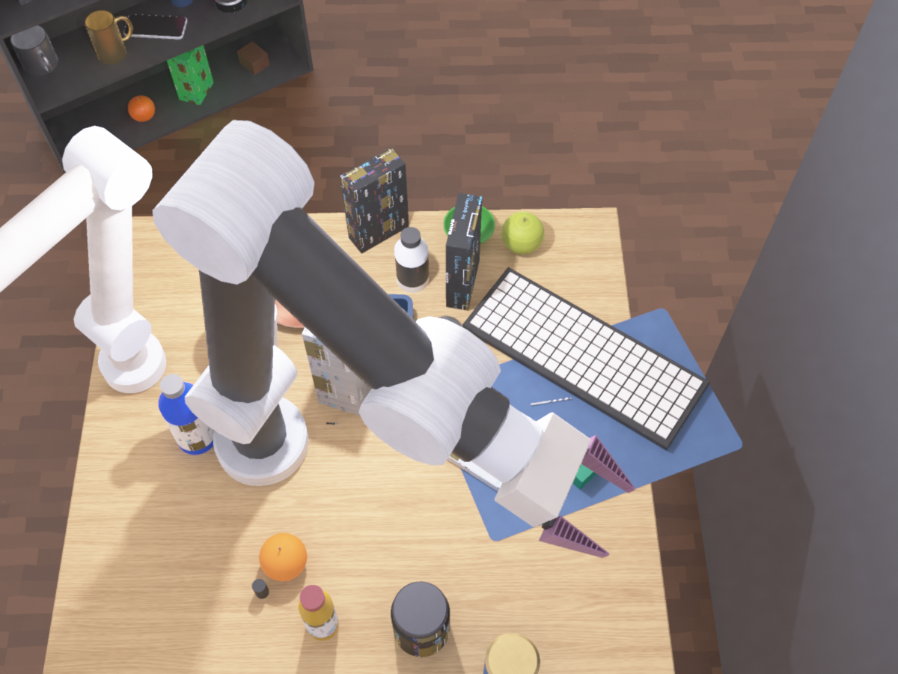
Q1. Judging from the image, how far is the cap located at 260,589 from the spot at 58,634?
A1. ~0.27 m.

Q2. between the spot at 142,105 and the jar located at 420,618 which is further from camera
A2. The spot at 142,105.

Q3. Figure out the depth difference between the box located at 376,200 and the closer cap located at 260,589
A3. ~0.21 m.

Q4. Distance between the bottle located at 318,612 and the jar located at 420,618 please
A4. ~0.13 m.

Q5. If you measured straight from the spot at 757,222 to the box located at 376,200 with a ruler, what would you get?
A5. ~1.48 m.

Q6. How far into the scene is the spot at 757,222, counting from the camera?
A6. ~2.78 m.

